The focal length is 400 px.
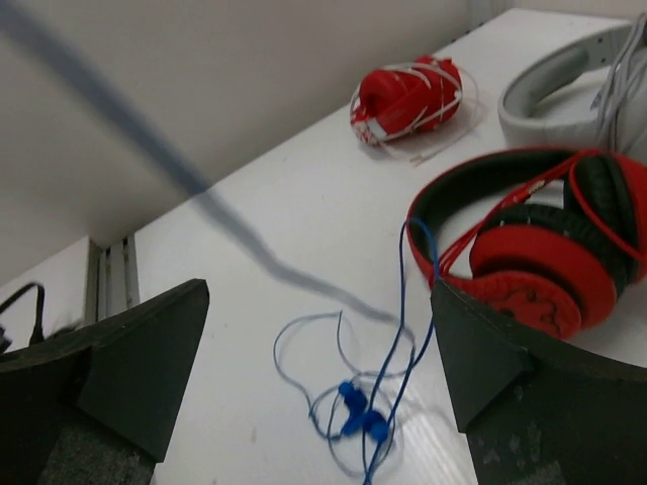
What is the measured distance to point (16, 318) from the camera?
0.51m

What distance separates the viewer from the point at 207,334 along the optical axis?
384 mm

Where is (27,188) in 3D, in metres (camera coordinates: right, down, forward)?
(-0.419, -0.071, 0.539)

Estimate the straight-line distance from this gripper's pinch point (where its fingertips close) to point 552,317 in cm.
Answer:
15.4

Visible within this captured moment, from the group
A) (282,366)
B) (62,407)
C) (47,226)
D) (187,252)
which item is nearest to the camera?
(62,407)

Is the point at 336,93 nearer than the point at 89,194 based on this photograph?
No

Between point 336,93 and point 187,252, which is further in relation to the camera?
point 336,93

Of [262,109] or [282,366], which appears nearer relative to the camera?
[282,366]

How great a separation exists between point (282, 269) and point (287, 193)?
0.427 ft

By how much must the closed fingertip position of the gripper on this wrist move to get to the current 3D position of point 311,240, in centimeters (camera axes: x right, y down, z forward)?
(-1.6, -1.8, 27.5)

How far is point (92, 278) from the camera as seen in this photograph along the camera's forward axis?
1.779 ft

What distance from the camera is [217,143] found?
2.020 feet

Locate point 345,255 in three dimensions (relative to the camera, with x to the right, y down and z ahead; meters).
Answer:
(0.013, 0.015, 0.392)

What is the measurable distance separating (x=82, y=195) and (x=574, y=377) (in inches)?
25.79

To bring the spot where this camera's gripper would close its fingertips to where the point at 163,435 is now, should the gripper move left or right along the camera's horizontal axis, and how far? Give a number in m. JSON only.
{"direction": "left", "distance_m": 0.042}

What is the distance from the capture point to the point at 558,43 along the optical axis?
51.7 centimetres

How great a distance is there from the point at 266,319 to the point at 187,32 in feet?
1.33

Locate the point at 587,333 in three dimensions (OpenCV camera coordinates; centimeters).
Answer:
(16.9, 6.2, 25.9)

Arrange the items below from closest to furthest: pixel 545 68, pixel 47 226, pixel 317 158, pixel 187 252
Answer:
pixel 545 68 < pixel 187 252 < pixel 317 158 < pixel 47 226

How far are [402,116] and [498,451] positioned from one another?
0.39 metres

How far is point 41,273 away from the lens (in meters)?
0.58

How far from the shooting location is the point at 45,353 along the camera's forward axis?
79 mm

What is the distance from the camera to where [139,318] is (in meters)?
0.10

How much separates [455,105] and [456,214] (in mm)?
147

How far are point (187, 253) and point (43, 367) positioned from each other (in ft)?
1.46

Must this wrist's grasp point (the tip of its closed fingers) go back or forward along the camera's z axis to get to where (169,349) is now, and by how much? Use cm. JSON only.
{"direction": "back", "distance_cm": 3.5}

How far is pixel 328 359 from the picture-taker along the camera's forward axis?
0.32 meters
